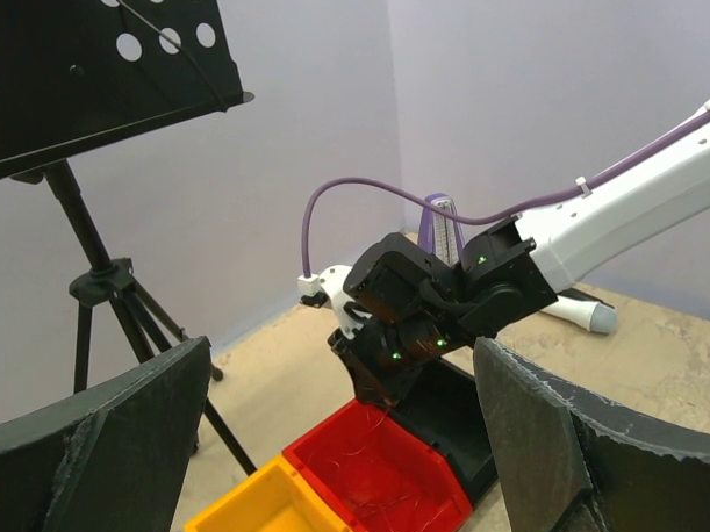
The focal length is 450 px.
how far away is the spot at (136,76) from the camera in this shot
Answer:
About 41.3 cm.
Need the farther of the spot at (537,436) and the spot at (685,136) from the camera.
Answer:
The spot at (685,136).
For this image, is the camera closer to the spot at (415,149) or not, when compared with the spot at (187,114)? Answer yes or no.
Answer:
No.
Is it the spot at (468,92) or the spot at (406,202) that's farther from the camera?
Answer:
The spot at (406,202).
